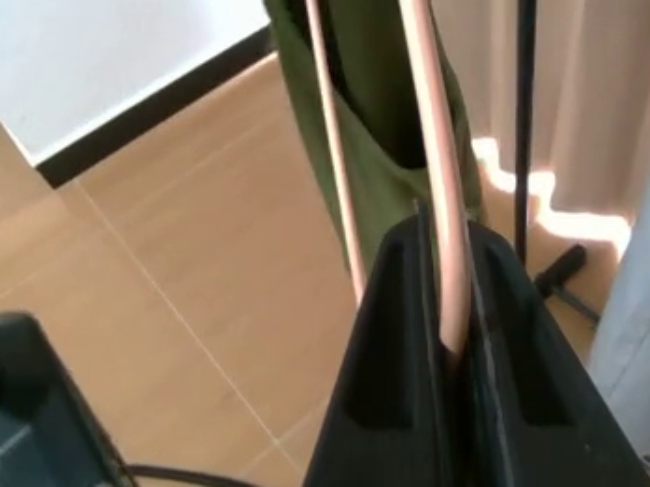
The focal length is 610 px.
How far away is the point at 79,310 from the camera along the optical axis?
1.519m

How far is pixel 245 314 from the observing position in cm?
136.3

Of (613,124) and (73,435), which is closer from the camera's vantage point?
(73,435)

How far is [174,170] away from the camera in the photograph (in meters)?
1.713

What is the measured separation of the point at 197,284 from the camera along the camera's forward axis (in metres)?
1.458

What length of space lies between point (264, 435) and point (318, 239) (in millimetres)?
460

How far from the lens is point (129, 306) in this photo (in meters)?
1.480

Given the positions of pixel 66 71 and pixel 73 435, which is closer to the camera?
pixel 73 435

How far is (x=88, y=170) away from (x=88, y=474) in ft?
4.978

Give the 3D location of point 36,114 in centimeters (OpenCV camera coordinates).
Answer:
(-77.4, -34.9, 175.3)

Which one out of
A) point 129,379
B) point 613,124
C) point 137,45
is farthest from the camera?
point 137,45

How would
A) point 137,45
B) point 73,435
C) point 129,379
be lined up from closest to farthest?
point 73,435, point 129,379, point 137,45

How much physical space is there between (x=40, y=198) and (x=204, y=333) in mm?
765

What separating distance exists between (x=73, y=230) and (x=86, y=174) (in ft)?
0.671

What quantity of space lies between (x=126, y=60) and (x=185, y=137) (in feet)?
0.922

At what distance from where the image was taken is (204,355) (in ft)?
4.384

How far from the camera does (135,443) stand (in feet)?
4.130

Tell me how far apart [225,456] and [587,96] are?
2.985 feet

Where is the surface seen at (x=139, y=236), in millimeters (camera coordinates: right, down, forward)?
(-465, -18, 1609)

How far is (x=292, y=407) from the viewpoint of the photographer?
3.920ft

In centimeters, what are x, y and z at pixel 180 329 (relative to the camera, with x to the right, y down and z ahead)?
(-31.8, 19.3, 139.8)

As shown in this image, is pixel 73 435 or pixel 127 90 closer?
pixel 73 435

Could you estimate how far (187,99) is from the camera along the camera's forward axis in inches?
74.84
